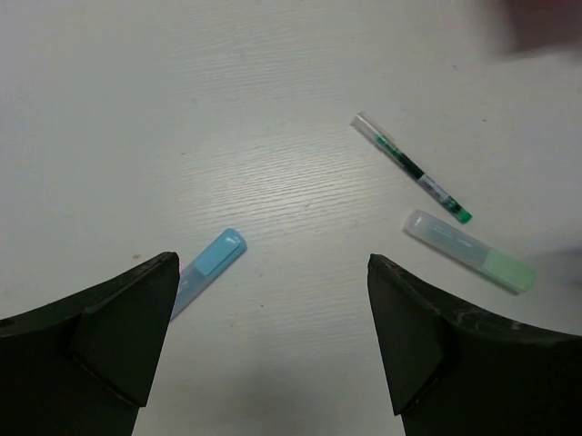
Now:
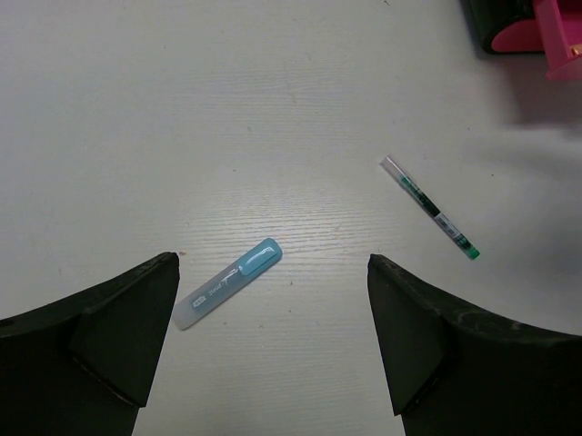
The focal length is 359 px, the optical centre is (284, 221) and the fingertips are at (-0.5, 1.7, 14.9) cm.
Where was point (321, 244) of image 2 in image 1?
[289, 227]
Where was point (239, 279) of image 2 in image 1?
[199, 279]
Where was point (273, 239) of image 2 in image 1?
[234, 229]
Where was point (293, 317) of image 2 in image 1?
[266, 312]
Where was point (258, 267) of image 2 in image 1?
[220, 263]
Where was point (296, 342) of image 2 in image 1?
[272, 339]
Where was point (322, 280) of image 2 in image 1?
[294, 268]
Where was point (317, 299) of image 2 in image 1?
[291, 289]
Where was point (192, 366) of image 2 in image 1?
[163, 375]
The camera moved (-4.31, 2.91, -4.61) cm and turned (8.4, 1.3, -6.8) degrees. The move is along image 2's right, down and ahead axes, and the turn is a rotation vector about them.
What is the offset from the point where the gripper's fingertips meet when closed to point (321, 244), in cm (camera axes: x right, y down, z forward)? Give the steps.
Same point in image 1: (289, 227)
Lens distortion: small
Without the rotation = (289, 227) rotated by (-8.4, -1.3, 6.8) degrees = (277, 280)
Parallax in x = 277 - 321 = -44 px
Pixels from centre = 277 - 284 = -7 px
Depth = (focal length * move right - pixels from centre * move ahead) / parallax = (359 * (-4.31) - (-7) * (-4.61)) / (-44) = (-1547.29 - 32.27) / (-44) = -1579.56 / (-44) = 35.9 cm
Right of the camera = (x - centre x) * depth / focal length = (321 - 284) * 35.9 / 359 = 3.7 cm
Down from the camera = (y - centre y) * depth / focal length = (244 - 221) * 35.9 / 359 = 2.3 cm
Offset = (right, down, depth) - fingertips = (3.7, 2.3, 35.9) - (-0.5, 1.7, 14.9) = (4.2, 0.6, 21.0) cm
Would closing now pinch that exact spot? no
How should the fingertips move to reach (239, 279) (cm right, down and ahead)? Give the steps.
Same point in image 1: (199, 279)
Lens distortion: small
Without the rotation = (199, 279) rotated by (-8.4, -1.3, 6.8) degrees = (178, 324)
Parallax in x = 178 - 239 = -61 px
Pixels from centre = 178 - 284 = -106 px
Depth = (focal length * move right - pixels from centre * move ahead) / parallax = (359 * (-4.31) - (-106) * (-4.61)) / (-61) = (-1547.29 - 488.66) / (-61) = -2035.95 / (-61) = 33.4 cm
Right of the camera = (x - centre x) * depth / focal length = (239 - 284) * 33.4 / 359 = -4.2 cm
Down from the camera = (y - centre y) * depth / focal length = (279 - 221) * 33.4 / 359 = 5.4 cm
Offset = (right, down, depth) - fingertips = (-4.2, 5.4, 33.4) - (-0.5, 1.7, 14.9) = (-3.7, 3.7, 18.5) cm
Would closing now pinch that exact spot? no
